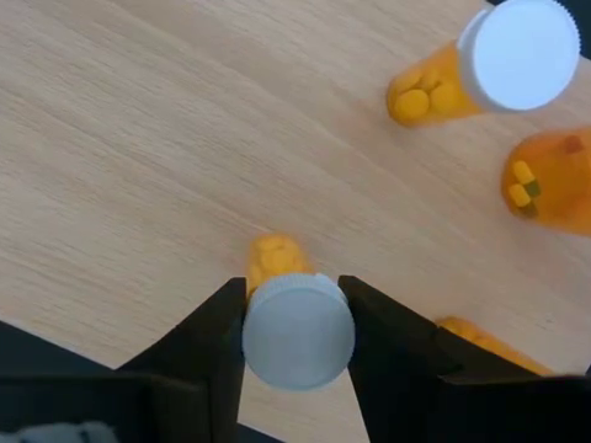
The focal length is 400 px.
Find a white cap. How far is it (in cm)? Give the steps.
Position in the image: (297, 334)
Endpoints: (298, 273), (298, 390)
Span in the image = 390 - 273 = 117 px
True span ≈ 2.7 cm
Distance from the camera = focal length × true span / span in the image = 400 × 2.7 / 117 = 9.2 cm
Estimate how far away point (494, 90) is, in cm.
9.5
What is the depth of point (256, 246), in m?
0.156
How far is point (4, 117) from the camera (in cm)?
15.0
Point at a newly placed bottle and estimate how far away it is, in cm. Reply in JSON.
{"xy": [500, 71], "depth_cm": 9.4}
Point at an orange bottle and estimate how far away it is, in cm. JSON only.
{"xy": [574, 170], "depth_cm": 12.6}
